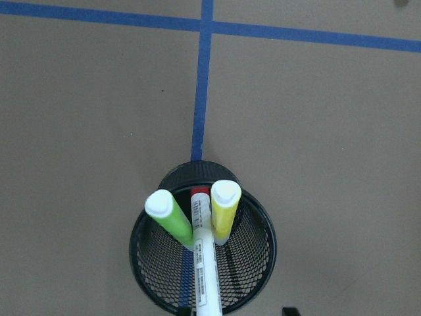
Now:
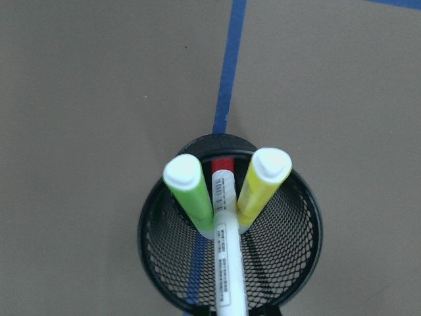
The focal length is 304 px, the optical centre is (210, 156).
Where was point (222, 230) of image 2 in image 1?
[199, 244]
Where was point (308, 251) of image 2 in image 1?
[267, 256]
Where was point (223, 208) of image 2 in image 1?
[200, 226]
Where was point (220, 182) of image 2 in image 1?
[197, 204]
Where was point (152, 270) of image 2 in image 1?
[143, 281]
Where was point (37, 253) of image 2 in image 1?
[46, 276]
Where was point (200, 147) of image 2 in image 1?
[178, 176]
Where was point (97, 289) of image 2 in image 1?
[100, 304]
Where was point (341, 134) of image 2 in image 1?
[300, 153]
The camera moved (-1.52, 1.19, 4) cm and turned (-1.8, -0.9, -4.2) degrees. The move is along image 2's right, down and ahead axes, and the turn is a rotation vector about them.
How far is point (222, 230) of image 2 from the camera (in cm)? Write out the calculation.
Same point in image 1: (199, 244)
Lens distortion: small
With the camera's turn undone = (199, 244) rotated by (1.8, 0.9, 4.2) degrees = (198, 233)
Shift in x = 198 - 222 = -24 px
Pixels from centre = 198 - 210 = -12 px
Depth = (focal length × move right - pixels from centre × move ahead) / shift = (304 × (-1.52) - (-12) × 4) / (-24) = (-462.08 - (-48)) / (-24) = -414.08 / (-24) = 17.3 cm
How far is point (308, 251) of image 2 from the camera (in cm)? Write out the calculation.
Same point in image 1: (267, 256)
Lens distortion: small
With the camera's turn undone = (267, 256) rotated by (1.8, 0.9, 4.2) degrees = (264, 250)
Shift in x = 264 - 308 = -44 px
Pixels from centre = 264 - 210 = 54 px
Depth = (focal length × move right - pixels from centre × move ahead) / shift = (304 × (-1.52) - 54 × 4) / (-44) = (-462.08 - 216) / (-44) = -678.08 / (-44) = 15.4 cm
